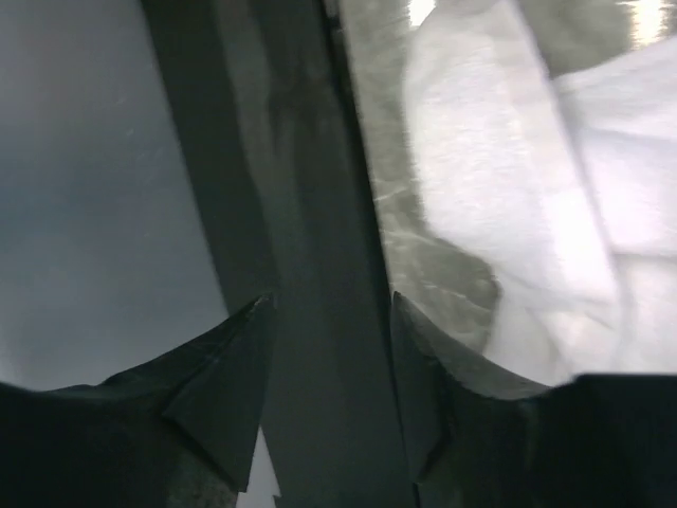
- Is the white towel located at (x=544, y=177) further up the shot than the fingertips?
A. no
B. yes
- B. yes
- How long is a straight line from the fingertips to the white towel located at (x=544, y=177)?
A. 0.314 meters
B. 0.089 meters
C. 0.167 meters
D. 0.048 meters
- B. 0.089 meters
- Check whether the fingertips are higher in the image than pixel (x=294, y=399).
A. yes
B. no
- A. yes
